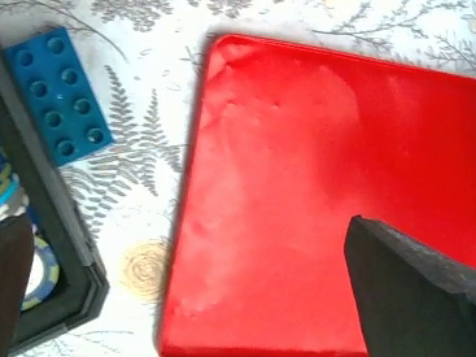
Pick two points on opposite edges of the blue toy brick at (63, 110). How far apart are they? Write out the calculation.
True size ≈ 6.3 cm
Endpoints: (32, 37), (84, 156)
Size in the image = sqrt((84 - 32)^2 + (156 - 37)^2) = 130 px
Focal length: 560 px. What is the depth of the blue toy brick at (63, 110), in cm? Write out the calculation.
Distance = focal length * true size / size in the image = 560 * 6.3 / 130 = 27.1 cm
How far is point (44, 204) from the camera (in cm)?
25.5
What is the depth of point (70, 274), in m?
0.265
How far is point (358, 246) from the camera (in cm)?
14.0
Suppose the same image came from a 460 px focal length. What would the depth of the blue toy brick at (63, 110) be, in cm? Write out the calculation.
Distance = focal length * true size / size in the image = 460 * 6.3 / 130 = 22.3 cm
